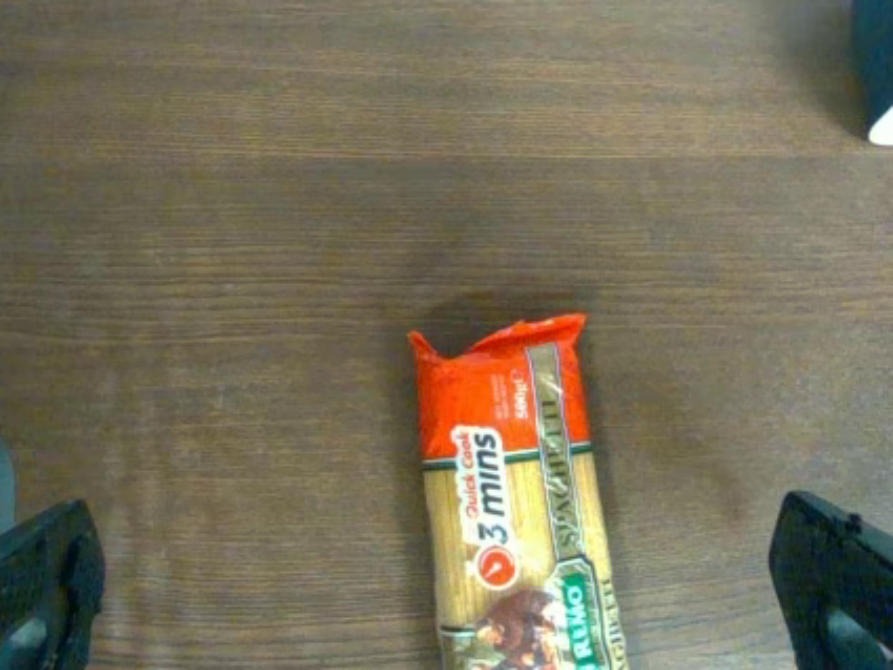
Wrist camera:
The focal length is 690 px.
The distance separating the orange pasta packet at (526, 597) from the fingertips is 0.244 meters.
